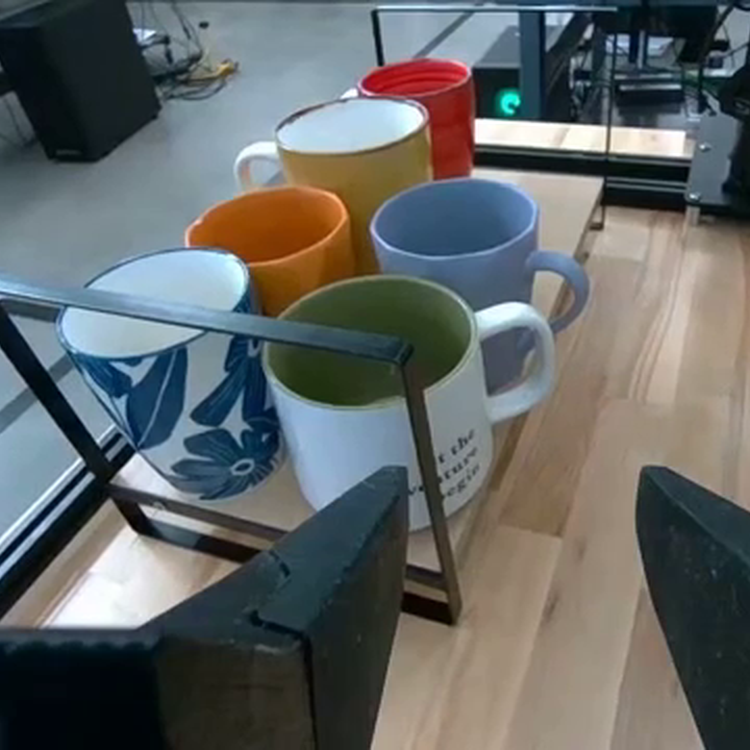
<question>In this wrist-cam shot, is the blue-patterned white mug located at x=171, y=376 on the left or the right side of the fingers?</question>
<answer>Left.</answer>
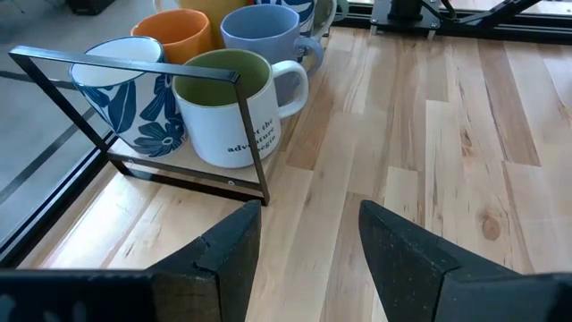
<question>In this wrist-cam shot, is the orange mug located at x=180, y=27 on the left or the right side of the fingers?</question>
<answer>Left.</answer>
